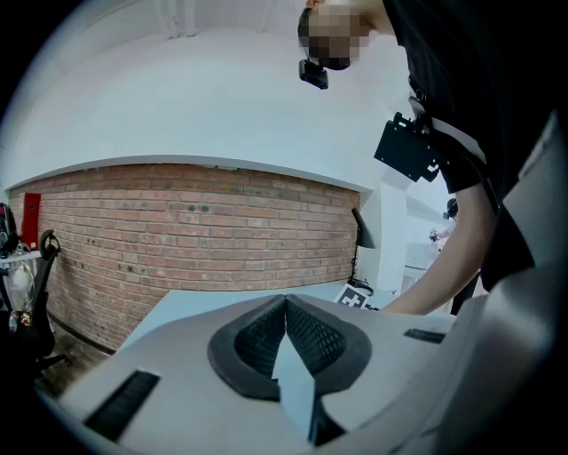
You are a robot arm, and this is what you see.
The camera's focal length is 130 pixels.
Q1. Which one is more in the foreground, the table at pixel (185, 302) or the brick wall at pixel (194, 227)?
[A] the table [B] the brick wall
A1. [A] the table

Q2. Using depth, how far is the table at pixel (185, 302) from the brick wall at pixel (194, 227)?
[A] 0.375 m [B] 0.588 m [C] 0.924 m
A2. [A] 0.375 m

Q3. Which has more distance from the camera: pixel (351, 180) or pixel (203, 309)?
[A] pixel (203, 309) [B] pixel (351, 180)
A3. [B] pixel (351, 180)

